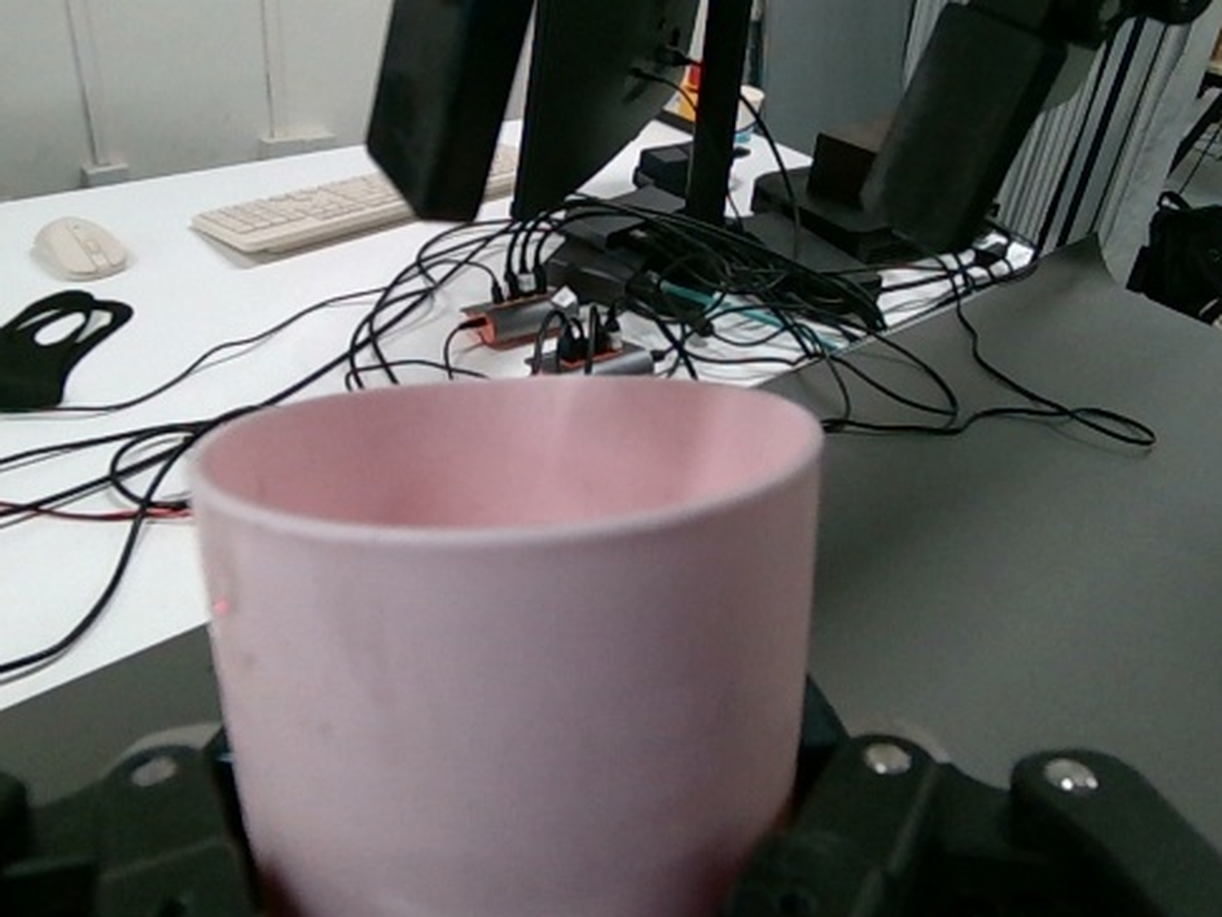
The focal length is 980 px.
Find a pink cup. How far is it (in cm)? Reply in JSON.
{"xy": [512, 605], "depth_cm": 8.1}
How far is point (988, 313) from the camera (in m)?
1.039
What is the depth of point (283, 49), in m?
2.263
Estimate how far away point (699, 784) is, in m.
0.093
